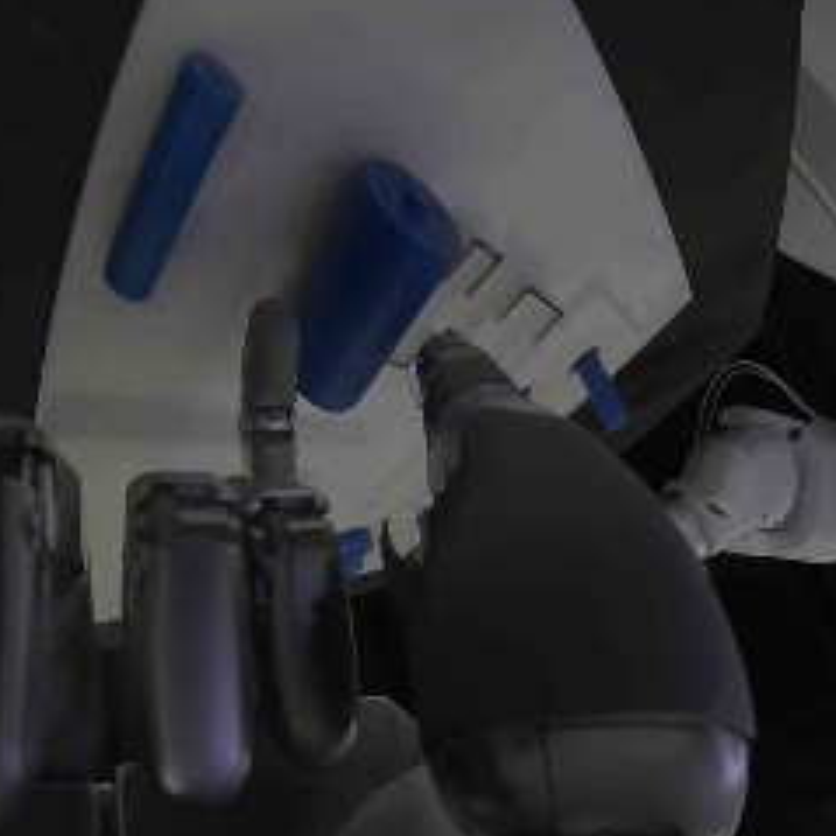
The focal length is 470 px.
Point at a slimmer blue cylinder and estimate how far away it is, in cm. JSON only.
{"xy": [173, 173], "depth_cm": 8.5}
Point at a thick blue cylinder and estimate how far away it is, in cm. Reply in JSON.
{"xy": [369, 285], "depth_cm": 11.4}
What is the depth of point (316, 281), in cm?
12.5
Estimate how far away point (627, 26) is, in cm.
11.3
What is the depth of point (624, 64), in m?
0.124
